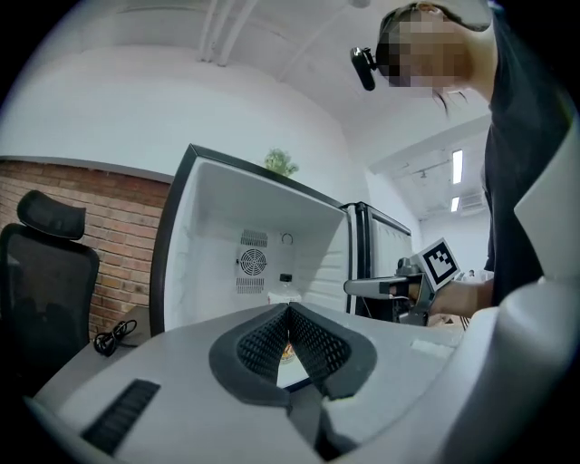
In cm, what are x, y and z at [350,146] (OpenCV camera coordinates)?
(78.7, -111.9, 153.2)

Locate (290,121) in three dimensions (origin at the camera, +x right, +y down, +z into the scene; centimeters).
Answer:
(0.5, -103.1, 107.8)

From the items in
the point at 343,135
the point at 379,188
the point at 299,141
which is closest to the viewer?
the point at 299,141

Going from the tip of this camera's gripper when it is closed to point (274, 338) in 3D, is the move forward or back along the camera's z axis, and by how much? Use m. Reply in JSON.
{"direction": "back", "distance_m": 0.034}

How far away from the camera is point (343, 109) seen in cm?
149.9

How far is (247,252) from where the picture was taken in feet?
1.366

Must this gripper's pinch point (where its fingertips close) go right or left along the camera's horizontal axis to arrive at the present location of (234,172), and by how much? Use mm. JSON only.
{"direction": "left", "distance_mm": 105}

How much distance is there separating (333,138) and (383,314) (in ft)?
5.949

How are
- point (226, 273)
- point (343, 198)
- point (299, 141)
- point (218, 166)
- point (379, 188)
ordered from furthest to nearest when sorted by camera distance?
point (379, 188) → point (343, 198) → point (299, 141) → point (226, 273) → point (218, 166)

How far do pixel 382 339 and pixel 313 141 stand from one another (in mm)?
1483

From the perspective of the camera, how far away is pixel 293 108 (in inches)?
45.60

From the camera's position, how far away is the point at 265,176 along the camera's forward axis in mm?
247

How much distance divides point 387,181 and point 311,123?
209.5 cm

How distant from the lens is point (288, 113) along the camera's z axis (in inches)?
43.00

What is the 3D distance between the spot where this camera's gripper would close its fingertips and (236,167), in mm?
222

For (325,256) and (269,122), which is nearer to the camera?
(325,256)

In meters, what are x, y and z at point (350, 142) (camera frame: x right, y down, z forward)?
(0.797, -1.181, 1.535)

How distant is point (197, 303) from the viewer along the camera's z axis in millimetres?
311

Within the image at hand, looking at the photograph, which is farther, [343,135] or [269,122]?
[343,135]

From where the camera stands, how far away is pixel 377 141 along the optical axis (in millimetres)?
1225

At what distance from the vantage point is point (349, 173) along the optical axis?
1.387 meters

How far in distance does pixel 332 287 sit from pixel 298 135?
1.269m

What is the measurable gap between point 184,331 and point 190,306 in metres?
0.340

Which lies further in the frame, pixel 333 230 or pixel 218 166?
pixel 333 230

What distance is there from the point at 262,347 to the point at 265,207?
0.998ft

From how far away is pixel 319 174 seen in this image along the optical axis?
3.697ft

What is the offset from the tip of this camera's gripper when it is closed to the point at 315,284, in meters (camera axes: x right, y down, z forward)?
(0.075, 0.114, 0.308)
